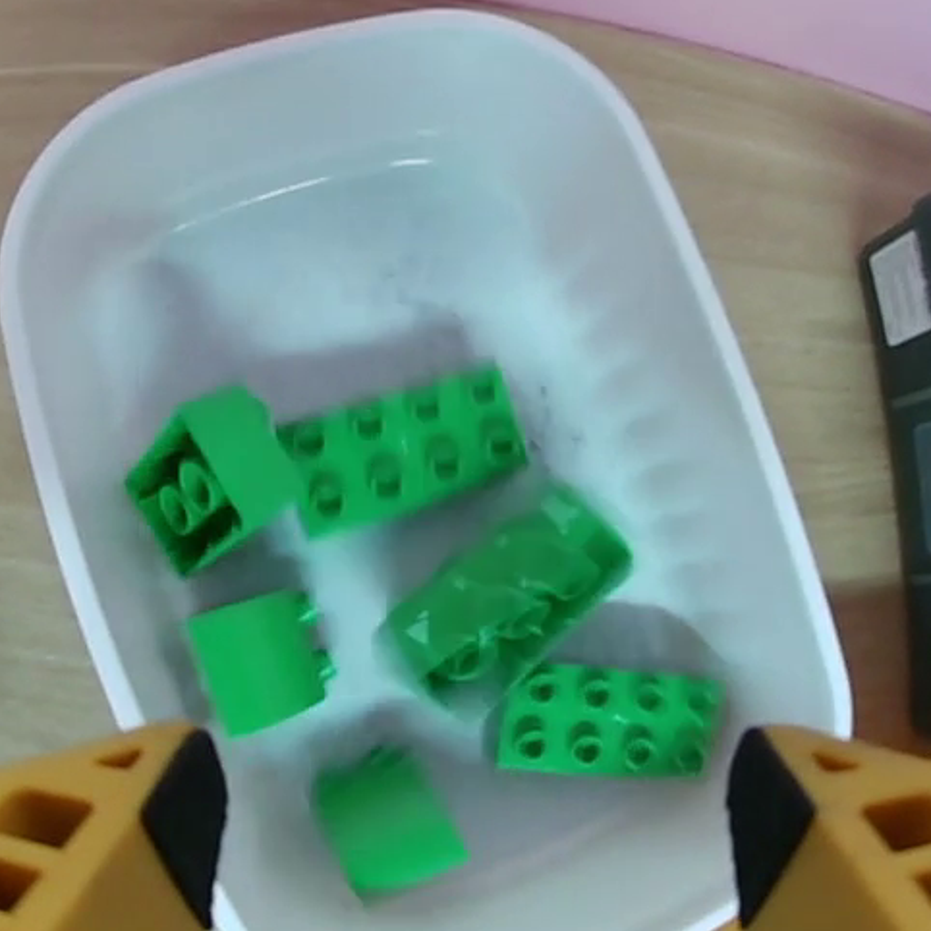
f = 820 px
State whether the fingertips appear to the right or left of the green studded bricks near (406, 445) in the image.

right

Is the robot hand farther right than the shallow white plastic tray near (60, 211)? Write 1 for yes and 0 for no.

1

From the shallow white plastic tray near (60, 211), is the green studded bricks near (406, 445) down or up in the frame?

down

